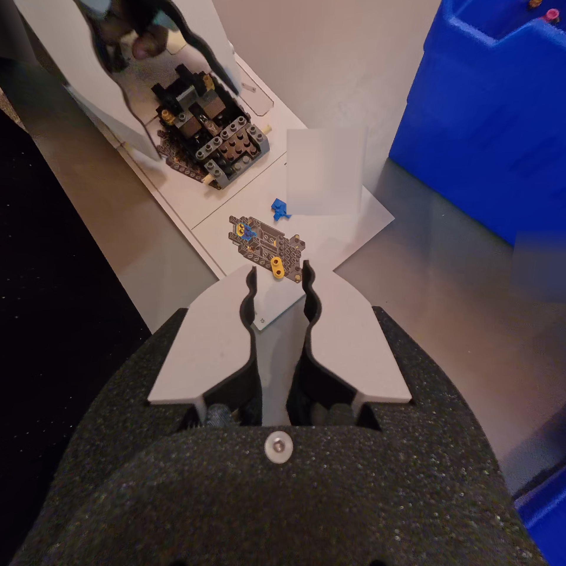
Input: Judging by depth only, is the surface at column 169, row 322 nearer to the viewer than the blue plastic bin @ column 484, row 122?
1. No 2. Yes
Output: 2
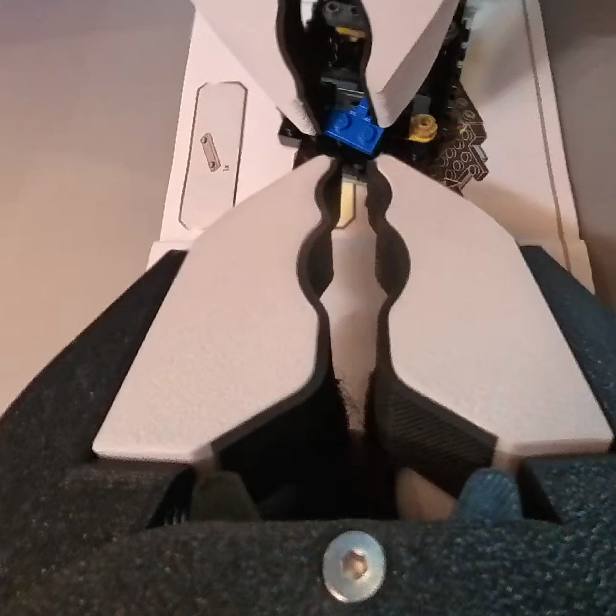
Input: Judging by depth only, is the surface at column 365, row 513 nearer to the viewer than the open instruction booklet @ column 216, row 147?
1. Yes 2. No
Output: 1
